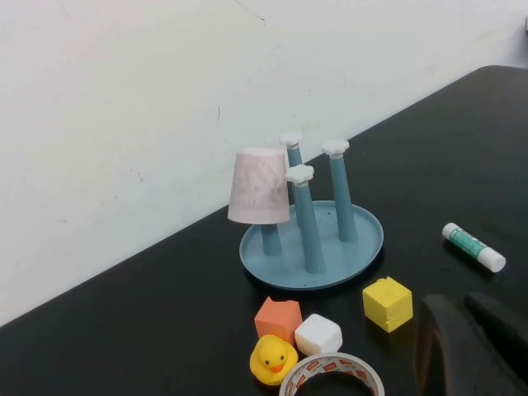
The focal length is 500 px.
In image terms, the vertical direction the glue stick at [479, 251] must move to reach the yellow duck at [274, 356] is down.
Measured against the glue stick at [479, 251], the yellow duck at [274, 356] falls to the left in the image.
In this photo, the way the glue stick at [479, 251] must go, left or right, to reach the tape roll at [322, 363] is left.
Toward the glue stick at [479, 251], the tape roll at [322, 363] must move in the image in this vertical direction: up.
